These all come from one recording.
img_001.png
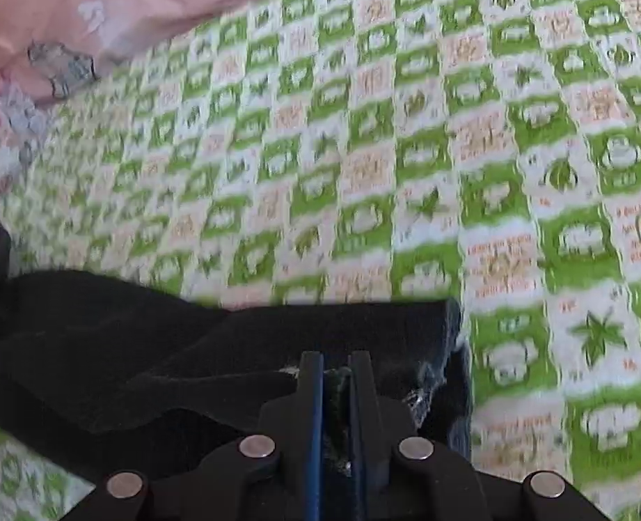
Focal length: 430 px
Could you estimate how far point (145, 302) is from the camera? Point (145, 302) appears at a camera distance of 11.9 inches.
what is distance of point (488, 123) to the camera Along the camera's viewing axis, point (488, 123) is 10.3 inches out.
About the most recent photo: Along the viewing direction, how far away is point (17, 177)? Point (17, 177) appears at a camera distance of 23.4 inches.
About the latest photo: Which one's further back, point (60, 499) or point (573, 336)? When point (60, 499) and point (573, 336) are compared by camera distance, the farther is point (60, 499).
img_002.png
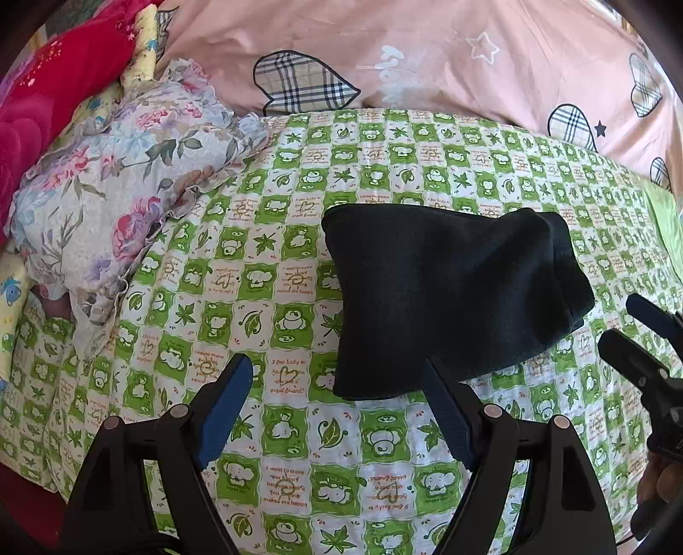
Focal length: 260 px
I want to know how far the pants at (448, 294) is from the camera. The range from the camera to the pants at (448, 294) is 7.0 inches.
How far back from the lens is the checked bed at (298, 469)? The range from the camera to the checked bed at (298, 469) is 6.7 inches.
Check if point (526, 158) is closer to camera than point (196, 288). no
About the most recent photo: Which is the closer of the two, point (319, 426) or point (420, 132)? Between point (319, 426) and point (420, 132), the one closer to the camera is point (319, 426).
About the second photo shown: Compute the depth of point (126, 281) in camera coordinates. The camera sees point (126, 281) at a depth of 9.9 inches.
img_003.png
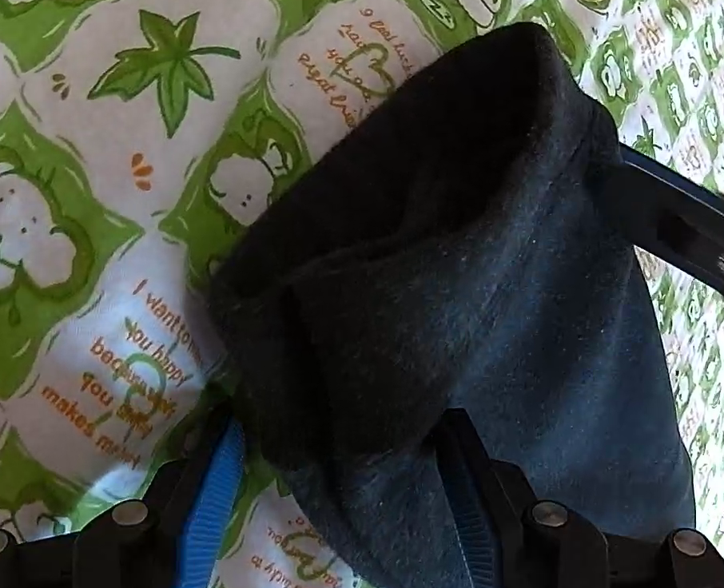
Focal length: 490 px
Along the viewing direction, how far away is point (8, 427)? In camera coordinates, point (8, 427) has a depth of 2.9 inches.
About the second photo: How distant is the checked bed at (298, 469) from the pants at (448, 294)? The checked bed at (298, 469) lies at a distance from the pants at (448, 294) of about 7.1 inches.
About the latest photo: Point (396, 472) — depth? In camera coordinates, point (396, 472) has a depth of 4.0 inches.
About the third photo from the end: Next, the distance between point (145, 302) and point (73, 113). The distance separating point (145, 302) and point (73, 113) is roughly 18.0 inches.
